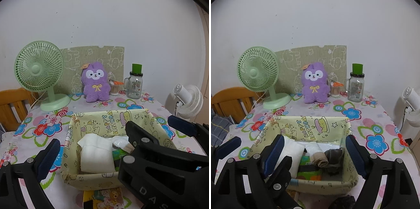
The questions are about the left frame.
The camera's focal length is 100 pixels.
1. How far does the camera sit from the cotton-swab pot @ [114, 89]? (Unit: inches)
20.7 in or so.
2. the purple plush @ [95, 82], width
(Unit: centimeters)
Somewhere near 13.5 cm.
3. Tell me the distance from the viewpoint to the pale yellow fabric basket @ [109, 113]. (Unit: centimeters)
I'd estimate 23.1 cm.
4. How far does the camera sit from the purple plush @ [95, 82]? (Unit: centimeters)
Close to 45.7 cm.
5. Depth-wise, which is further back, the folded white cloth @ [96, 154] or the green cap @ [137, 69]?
The green cap is farther.
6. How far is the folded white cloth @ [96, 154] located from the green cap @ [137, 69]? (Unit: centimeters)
I'd say 43.1 cm.
